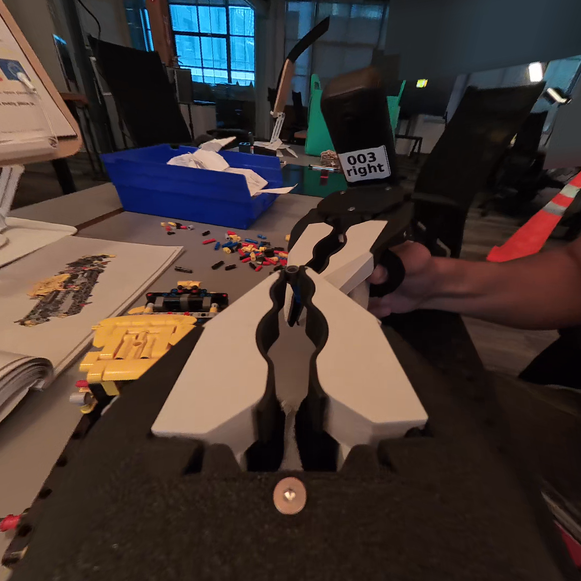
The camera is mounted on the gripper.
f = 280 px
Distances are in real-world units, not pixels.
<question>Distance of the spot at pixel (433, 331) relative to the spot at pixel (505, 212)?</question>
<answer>Best guess: 4.01 metres.</answer>
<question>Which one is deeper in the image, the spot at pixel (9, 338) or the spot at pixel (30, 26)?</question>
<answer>Farther: the spot at pixel (30, 26)</answer>
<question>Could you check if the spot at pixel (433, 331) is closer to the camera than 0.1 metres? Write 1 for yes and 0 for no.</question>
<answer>0</answer>
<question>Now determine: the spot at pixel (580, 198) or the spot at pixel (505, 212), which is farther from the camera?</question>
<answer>My answer is the spot at pixel (505, 212).</answer>
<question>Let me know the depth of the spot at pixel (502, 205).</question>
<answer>Approximately 3.45 metres.</answer>
